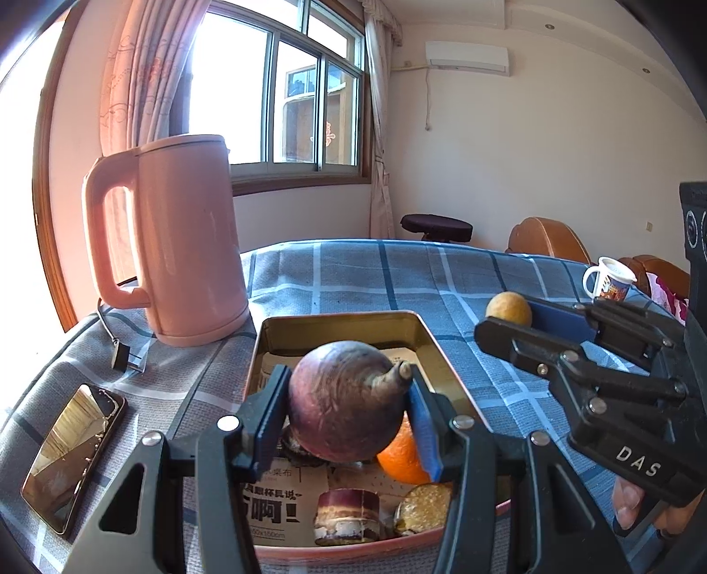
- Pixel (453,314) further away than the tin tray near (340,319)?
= Yes
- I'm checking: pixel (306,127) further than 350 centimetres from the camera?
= No
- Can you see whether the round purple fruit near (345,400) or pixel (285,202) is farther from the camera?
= pixel (285,202)
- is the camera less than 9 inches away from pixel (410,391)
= Yes
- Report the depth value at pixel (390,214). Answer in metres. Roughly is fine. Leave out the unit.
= 2.42
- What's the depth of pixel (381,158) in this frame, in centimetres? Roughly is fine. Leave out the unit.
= 219
